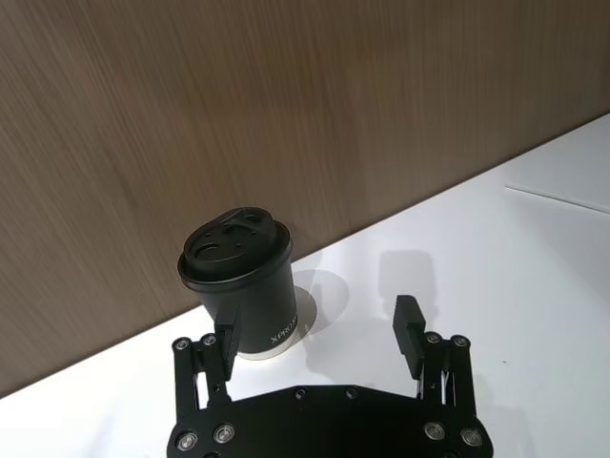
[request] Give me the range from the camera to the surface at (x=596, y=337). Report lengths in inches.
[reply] 10.6
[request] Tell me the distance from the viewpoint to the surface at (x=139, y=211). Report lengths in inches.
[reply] 13.3
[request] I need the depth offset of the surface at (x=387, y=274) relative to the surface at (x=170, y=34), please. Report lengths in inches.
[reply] 3.2
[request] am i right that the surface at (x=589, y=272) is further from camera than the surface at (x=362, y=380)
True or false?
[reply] true
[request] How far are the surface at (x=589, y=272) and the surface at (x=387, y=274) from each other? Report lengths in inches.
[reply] 6.9
